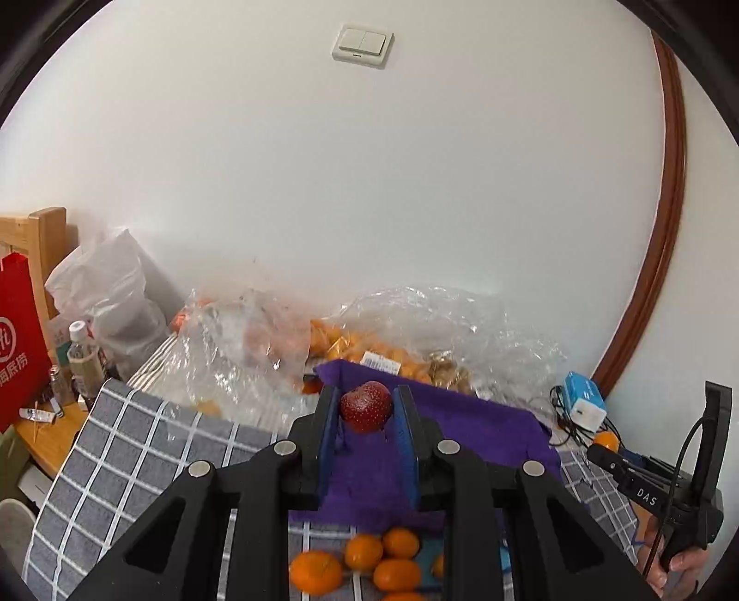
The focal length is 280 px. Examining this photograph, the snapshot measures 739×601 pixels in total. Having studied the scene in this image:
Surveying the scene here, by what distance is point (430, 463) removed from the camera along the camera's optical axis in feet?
0.240

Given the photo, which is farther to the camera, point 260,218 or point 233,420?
point 260,218

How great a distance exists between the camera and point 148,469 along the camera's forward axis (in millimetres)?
179

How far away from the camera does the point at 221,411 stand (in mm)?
269

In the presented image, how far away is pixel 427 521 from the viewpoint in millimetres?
201

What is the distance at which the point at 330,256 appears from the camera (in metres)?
0.460

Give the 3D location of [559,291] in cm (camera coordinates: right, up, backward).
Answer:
(40.5, 6.3, -49.1)

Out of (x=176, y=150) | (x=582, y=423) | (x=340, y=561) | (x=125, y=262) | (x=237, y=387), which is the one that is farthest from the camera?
(x=582, y=423)

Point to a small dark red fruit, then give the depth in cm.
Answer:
[366,404], 11.4 cm

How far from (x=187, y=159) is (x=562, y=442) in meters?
0.837

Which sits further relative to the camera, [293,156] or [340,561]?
[293,156]

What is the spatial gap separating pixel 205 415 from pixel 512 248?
1.760 feet

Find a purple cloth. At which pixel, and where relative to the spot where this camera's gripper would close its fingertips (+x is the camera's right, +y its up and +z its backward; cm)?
(462, 420), offset (14.1, -11.0, -24.9)

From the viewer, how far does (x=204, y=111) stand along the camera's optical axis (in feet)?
1.115

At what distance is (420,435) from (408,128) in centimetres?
45.7

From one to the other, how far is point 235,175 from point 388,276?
0.317 m

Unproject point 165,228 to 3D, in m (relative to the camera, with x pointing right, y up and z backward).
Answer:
(-0.381, 0.177, -0.423)

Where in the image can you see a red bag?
(19,342)

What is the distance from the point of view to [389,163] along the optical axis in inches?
15.84

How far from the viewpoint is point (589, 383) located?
0.502 meters
